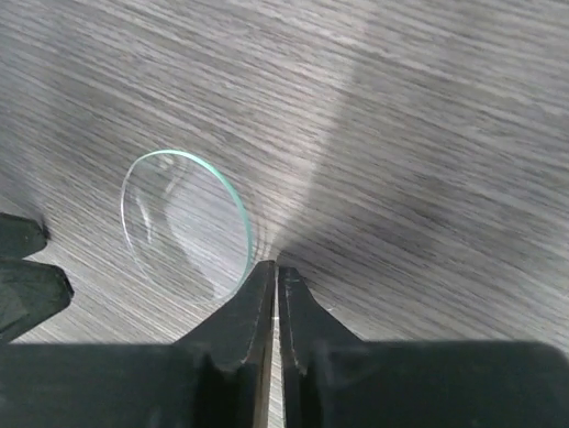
Input: Check if the surface at (434, 310) is closer to camera than the surface at (119, 215).
A. No
B. Yes
Output: B.
Input: Now determine: the surface at (230, 318) or the surface at (411, 108), which is farther from the camera?
A. the surface at (230, 318)
B. the surface at (411, 108)
Output: B.
Input: How much distance separates the camera from the surface at (101, 250)?
A. 303 millimetres
B. 768 millimetres
C. 483 millimetres
D. 190 millimetres
Output: D.
Input: distance from camera to the surface at (323, 54)?
A. 124 millimetres
B. 260 millimetres
Output: A.
Input: What's the depth to the surface at (442, 332)?
A. 133 millimetres
B. 79 millimetres
Output: A.
